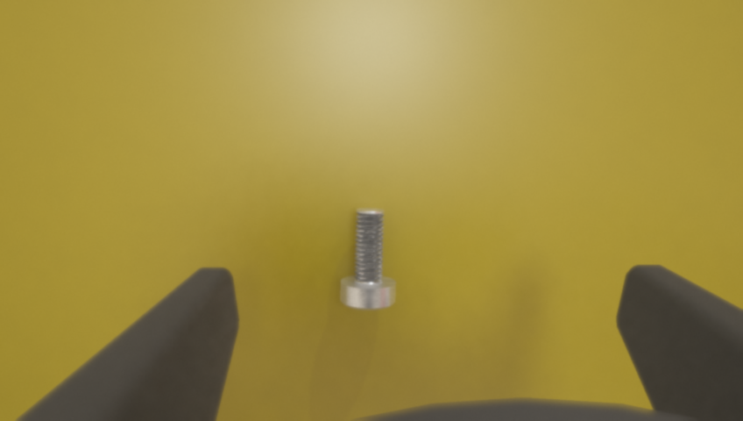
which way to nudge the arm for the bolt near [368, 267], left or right The answer is left.
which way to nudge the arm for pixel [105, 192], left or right The answer is left.
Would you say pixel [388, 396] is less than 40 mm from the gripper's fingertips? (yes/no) no
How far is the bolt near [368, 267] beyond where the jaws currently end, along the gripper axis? About 3 cm along the axis.
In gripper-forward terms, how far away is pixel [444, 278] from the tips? Pixel [444, 278] is 4 cm ahead.
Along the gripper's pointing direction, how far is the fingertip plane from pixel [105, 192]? Close to 4 cm.
